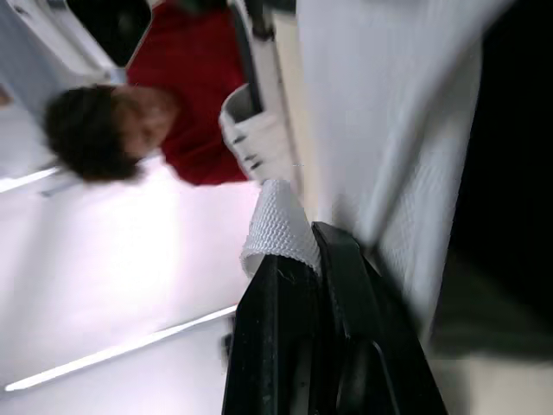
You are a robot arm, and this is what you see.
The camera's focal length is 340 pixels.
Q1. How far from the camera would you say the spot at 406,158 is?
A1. ~0.063 m

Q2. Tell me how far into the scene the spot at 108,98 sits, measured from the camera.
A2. ~0.794 m

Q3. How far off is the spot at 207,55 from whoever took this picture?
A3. ~0.855 m

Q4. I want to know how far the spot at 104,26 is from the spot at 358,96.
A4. ~0.133 m

